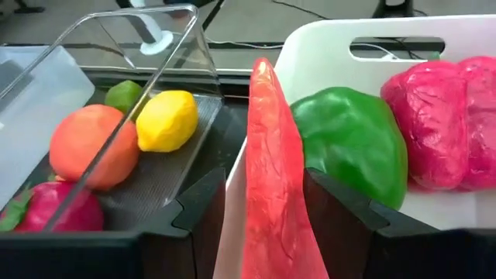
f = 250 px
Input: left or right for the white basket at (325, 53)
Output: right
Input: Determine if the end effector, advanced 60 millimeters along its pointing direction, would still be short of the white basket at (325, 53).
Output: yes
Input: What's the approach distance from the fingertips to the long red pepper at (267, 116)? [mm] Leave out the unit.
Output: 25
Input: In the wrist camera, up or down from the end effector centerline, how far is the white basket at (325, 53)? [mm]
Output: up 49
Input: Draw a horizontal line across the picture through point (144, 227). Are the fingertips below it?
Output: no
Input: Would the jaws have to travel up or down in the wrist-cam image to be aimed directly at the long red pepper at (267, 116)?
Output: up
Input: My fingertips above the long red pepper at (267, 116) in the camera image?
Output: no
